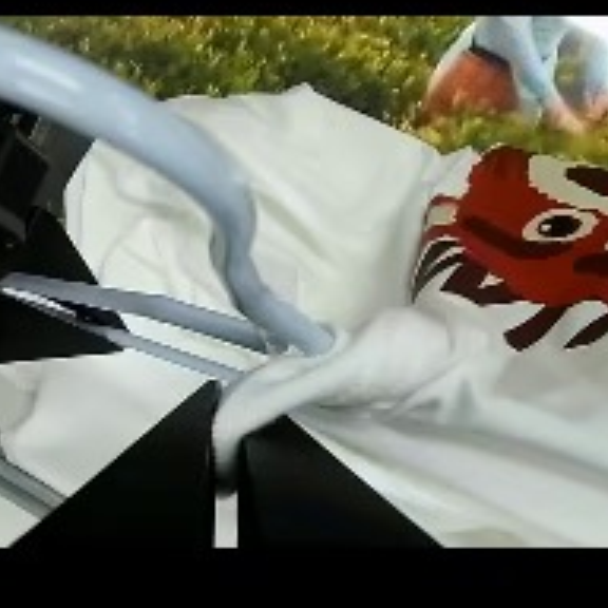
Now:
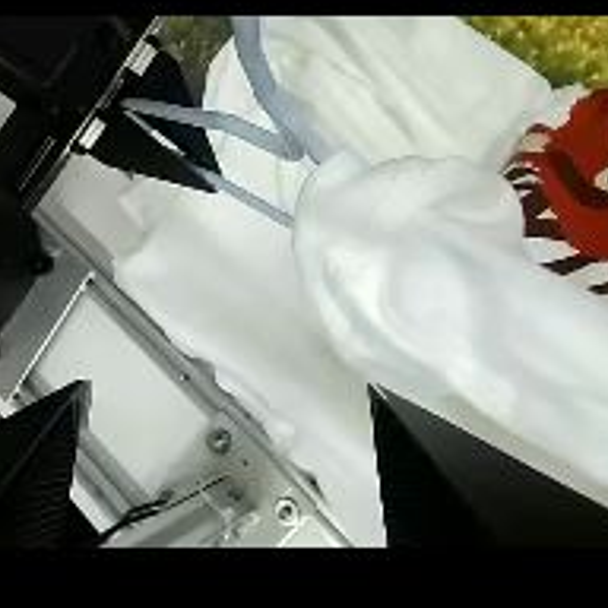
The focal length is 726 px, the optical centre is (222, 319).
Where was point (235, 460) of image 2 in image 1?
moved
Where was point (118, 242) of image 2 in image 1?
[3, 412]
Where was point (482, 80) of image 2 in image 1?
[366, 160]
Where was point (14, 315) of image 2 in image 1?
out of view
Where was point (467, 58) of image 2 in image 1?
[344, 140]
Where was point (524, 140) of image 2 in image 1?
[430, 215]
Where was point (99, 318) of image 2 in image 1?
out of view
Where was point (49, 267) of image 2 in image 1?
out of view
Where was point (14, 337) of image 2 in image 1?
out of view
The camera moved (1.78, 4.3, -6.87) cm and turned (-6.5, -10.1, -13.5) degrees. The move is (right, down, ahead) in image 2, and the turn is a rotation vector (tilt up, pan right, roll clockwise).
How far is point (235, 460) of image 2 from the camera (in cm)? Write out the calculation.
Same point in image 1: it moved, so can't triangulate
Depth ≈ 17.8 cm
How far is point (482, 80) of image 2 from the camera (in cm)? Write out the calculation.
Same point in image 1: (366, 160)
Lens distortion: small
Corrected for the turn = (366, 160) rotated by (6.5, 10.1, 13.5) degrees = (558, 118)
Parallax in x = 558 − 482 = 76 px
Pixels from centre = 558 − 222 = 336 px
Depth = (focal length × move right − pixels from centre × move ahead) / parallax = (726 × 1.78 − 336 × (-6.87)) / 76 = (1292.28 − (-2308.32)) / 76 = 3600.6 / 76 = 47.4 cm
